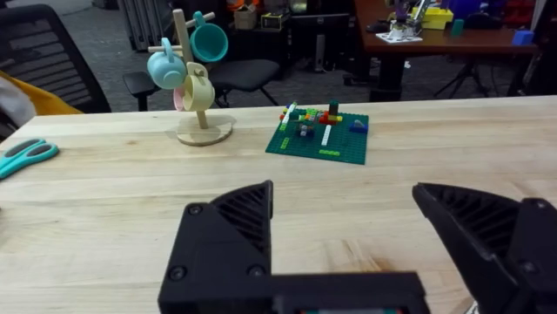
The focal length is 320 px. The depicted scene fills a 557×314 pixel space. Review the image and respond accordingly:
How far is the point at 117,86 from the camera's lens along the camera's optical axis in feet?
9.081

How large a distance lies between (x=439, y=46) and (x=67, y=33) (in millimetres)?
1512

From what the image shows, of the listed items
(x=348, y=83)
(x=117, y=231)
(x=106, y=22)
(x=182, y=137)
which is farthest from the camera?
(x=106, y=22)

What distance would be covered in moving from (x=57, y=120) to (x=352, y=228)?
0.589 m

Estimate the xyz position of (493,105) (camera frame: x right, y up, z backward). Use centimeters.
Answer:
(40.5, 10.1, -58.9)

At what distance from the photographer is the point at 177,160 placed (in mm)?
492

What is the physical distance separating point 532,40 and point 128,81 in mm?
1648

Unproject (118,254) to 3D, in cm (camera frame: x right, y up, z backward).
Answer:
(-17.8, -10.6, -35.9)

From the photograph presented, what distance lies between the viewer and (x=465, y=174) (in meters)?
0.443

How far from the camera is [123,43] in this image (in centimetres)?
372.0

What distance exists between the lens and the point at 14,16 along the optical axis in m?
1.092

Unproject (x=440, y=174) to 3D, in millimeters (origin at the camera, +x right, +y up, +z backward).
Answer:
(231, -19, -445)

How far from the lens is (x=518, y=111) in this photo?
22.37 inches

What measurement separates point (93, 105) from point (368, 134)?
120.3 centimetres

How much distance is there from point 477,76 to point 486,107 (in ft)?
7.753

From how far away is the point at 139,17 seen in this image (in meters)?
3.290

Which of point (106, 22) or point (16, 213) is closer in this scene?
point (16, 213)

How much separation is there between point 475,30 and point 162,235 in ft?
5.563

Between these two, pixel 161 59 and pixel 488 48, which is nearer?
pixel 161 59

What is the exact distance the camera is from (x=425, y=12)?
4.802 feet

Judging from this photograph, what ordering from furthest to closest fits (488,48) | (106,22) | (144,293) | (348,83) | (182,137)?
(106,22), (348,83), (488,48), (182,137), (144,293)

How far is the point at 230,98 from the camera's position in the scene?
2607 mm
